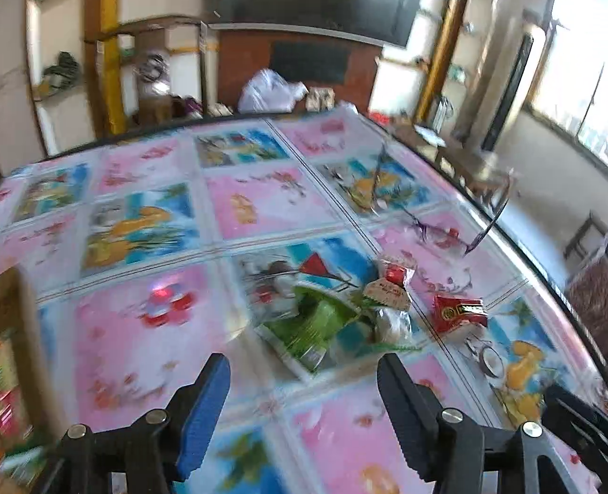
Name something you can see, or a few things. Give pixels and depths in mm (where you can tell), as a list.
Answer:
- red packet [458,310]: 224 mm
- cardboard box [22,322]
- silver-and-red packet [391,285]: 223 mm
- green packet [315,327]: 184 mm
- clear cracker packet [393,325]

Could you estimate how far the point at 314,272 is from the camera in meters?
0.254

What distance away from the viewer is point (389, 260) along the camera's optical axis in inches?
10.62

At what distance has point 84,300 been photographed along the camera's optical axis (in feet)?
0.644

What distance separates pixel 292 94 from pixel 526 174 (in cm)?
246.2

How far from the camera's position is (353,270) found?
0.860ft

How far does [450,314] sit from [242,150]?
347 mm

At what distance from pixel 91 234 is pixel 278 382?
25.0 centimetres

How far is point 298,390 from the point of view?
0.175m

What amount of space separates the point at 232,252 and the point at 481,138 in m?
2.897

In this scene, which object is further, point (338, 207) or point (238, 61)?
point (238, 61)

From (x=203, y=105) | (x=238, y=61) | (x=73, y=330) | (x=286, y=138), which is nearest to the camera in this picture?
(x=73, y=330)

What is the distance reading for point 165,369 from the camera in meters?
0.170

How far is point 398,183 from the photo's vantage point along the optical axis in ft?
1.252

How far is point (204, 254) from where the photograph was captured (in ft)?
0.822

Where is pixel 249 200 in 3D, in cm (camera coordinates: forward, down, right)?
(31.8, -5.3, -6.1)

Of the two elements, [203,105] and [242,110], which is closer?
[203,105]

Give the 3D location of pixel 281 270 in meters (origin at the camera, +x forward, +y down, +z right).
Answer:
(0.250, 0.020, -0.020)
